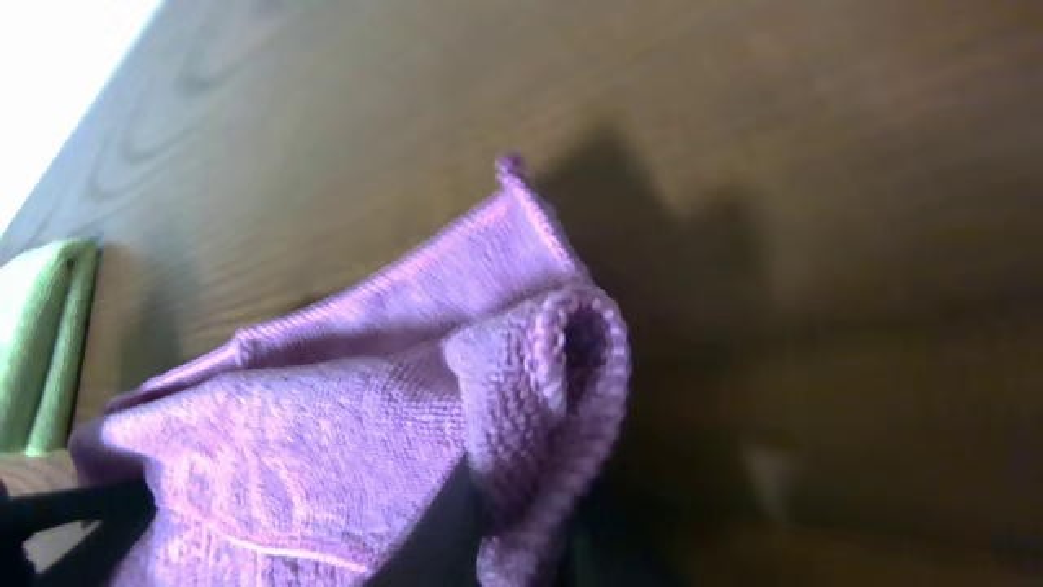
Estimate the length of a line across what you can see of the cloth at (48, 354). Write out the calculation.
Actual span ≈ 13.9 cm
Edges: (48, 245), (48, 450)
Apparent span = 450 - 245 = 205 px
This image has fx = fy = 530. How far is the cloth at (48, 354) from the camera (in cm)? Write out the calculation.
Distance from the camera = focal length · actual span / apparent span = 530 · 13.9 / 205 = 35.9 cm
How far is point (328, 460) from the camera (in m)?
0.144
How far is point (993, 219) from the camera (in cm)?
6.9
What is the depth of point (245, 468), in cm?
17.3
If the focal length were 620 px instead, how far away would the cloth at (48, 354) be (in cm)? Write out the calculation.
Distance from the camera = focal length · actual span / apparent span = 620 · 13.9 / 205 = 42.0 cm
